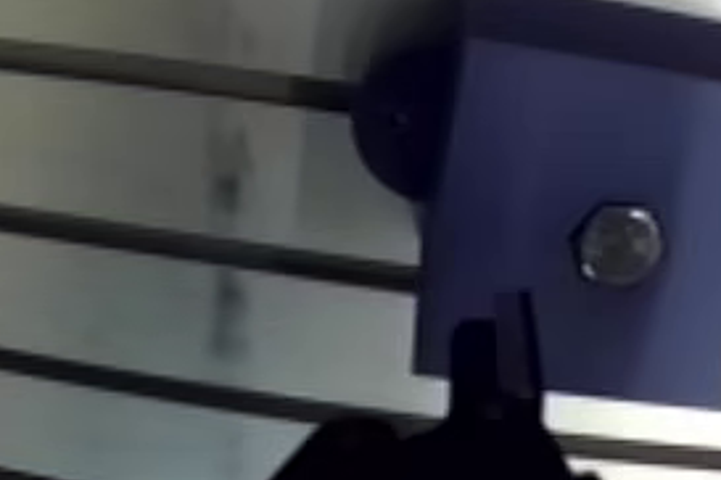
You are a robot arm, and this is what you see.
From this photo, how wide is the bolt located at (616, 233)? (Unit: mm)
18 mm
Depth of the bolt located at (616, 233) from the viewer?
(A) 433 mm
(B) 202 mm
B
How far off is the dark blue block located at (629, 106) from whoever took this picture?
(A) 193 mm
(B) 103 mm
A
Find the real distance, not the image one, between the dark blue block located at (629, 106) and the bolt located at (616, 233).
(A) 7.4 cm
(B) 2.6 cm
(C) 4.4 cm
B
